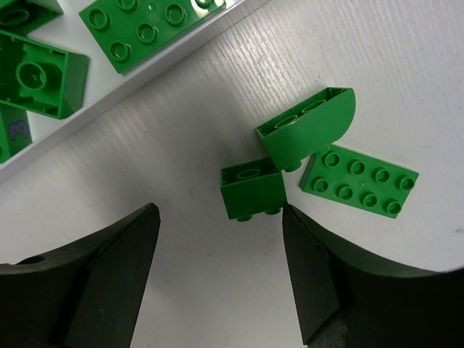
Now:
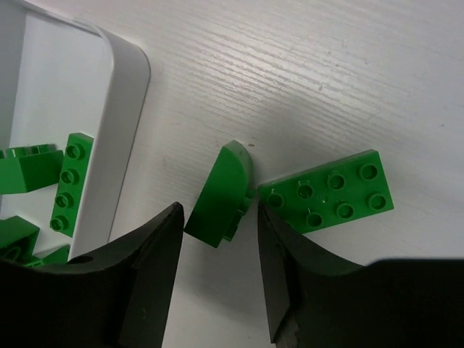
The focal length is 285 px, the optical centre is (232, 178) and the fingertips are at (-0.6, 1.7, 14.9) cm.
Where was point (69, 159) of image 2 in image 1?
out of view
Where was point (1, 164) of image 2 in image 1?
out of view
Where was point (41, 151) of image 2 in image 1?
out of view
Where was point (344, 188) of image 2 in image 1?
[384, 183]
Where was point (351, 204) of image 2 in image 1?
[377, 198]
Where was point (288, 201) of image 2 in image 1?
[340, 167]
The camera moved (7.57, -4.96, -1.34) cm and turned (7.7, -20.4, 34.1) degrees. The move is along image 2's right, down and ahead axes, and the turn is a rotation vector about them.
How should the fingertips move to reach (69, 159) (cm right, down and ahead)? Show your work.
Match in image 1: out of view, so can't triangulate
Depth by eye: about 16.3 cm
Right of the camera = (x - centre x) * depth / focal length = (69 - 232) * 16.3 / 285 = -9.3 cm
Down from the camera = (y - centre y) * depth / focal length = (159 - 178) * 16.3 / 285 = -1.1 cm
Offset = (right, down, depth) - fingertips = (-9.3, -1.1, 16.3) - (-0.6, 1.7, 14.9) = (-8.7, -2.8, 1.4) cm
Would closing now pinch that exact spot? no
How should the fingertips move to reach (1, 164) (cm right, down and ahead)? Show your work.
Match in image 1: out of view, so can't triangulate
Depth by eye: about 14.7 cm
Right of the camera: about -12.1 cm
Down from the camera: about -0.7 cm
Offset = (right, down, depth) - fingertips = (-12.1, -0.7, 14.7) - (-0.6, 1.7, 14.9) = (-11.5, -2.4, -0.2) cm
Would closing now pinch that exact spot? no
